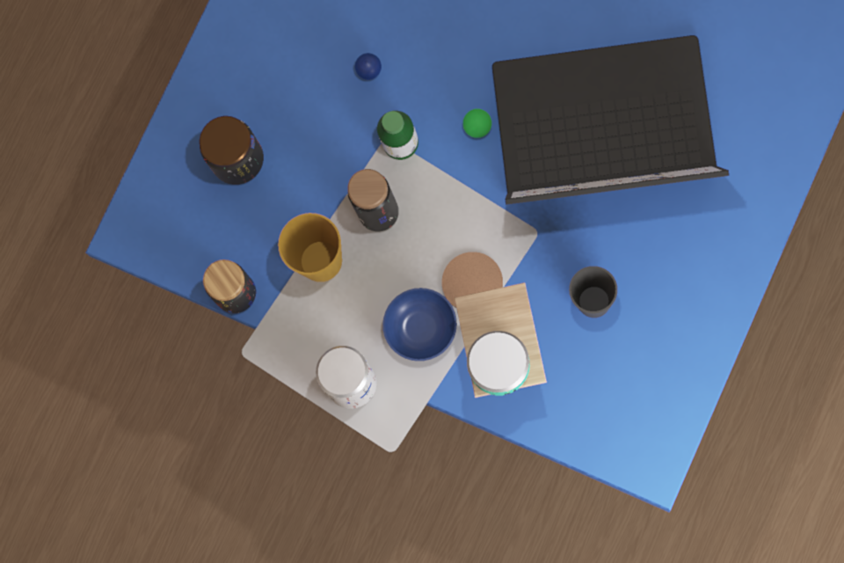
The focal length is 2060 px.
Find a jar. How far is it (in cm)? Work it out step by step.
Location: (229, 286)
Edge pixels: (214, 301), (244, 271)
Size in pixels = √((244 - 214)² + (301 - 271)²) = 42 px
Physical size ≈ 6.1 cm
Distance from the camera = focal length × physical size / size in pixels = 2060 × 6.1 / 42 = 299.2 cm
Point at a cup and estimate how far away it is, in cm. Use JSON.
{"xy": [311, 246], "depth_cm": 301.9}
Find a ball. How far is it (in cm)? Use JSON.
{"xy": [476, 123], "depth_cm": 299.5}
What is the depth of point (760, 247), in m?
2.961
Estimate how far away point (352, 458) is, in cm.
367.2
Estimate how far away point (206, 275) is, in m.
2.925
